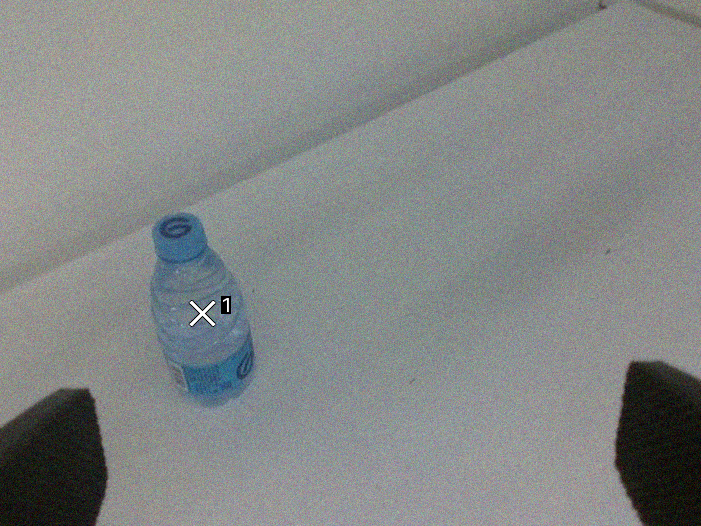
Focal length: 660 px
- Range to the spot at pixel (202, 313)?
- The spot at pixel (202, 313) is at a depth of 43 centimetres.
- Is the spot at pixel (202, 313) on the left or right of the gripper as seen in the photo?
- To line up with the spot at pixel (202, 313), the gripper must shift left.
